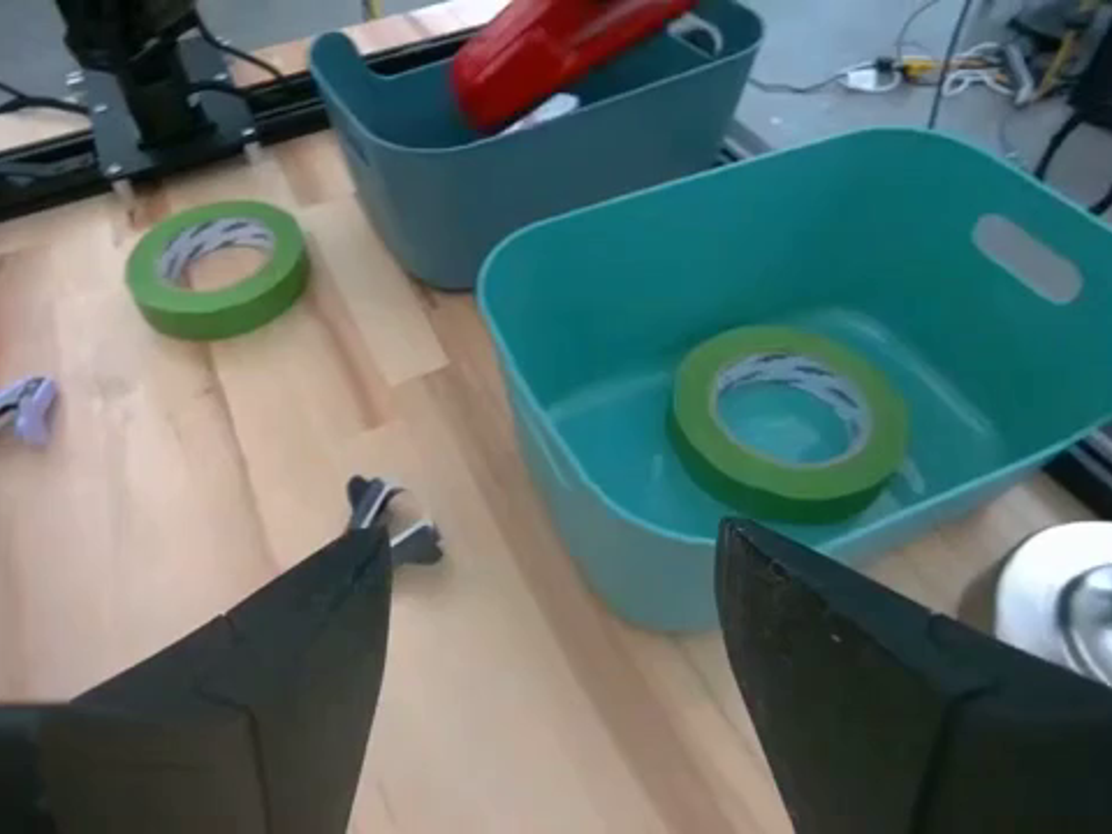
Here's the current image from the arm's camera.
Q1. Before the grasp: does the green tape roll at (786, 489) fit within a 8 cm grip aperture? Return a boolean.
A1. False

